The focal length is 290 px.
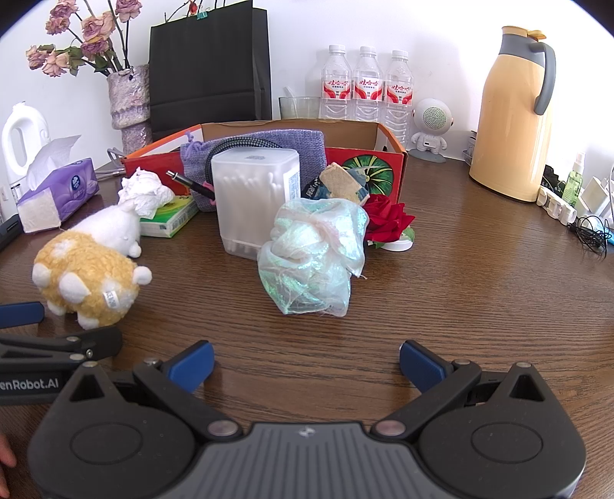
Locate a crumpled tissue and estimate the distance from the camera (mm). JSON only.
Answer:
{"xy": [146, 192], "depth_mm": 241}

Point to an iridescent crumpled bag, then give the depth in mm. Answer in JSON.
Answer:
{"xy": [313, 257], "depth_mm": 158}

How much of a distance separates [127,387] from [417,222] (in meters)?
0.29

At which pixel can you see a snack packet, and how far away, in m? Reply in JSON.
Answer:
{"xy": [338, 184], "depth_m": 0.215}

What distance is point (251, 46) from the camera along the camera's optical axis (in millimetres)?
388

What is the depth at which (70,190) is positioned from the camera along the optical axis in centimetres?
31.5

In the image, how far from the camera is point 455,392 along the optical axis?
67mm

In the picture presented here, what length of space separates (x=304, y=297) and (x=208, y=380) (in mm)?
72

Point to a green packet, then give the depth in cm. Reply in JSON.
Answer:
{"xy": [169, 219], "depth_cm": 25.4}

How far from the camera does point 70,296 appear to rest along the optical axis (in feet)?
0.43

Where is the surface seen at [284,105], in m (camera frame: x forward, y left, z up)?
(0.527, 0.049, 0.362)

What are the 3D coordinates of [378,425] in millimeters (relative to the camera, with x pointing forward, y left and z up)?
(57, -16, -34)

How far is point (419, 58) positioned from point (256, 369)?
64.6 cm

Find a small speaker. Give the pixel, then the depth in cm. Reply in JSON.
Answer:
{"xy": [432, 127], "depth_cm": 47.8}

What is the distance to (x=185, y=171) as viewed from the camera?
0.834 ft

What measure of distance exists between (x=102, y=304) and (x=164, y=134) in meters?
0.53

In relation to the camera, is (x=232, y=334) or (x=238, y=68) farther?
(x=238, y=68)

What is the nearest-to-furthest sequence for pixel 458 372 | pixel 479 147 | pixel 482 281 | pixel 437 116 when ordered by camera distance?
pixel 458 372 → pixel 482 281 → pixel 479 147 → pixel 437 116

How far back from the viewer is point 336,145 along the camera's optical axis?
452 mm

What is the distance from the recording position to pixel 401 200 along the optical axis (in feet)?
1.09

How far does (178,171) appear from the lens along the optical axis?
0.28 meters

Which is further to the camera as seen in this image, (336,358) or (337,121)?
(337,121)

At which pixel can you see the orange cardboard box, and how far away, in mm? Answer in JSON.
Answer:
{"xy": [388, 161], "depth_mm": 253}
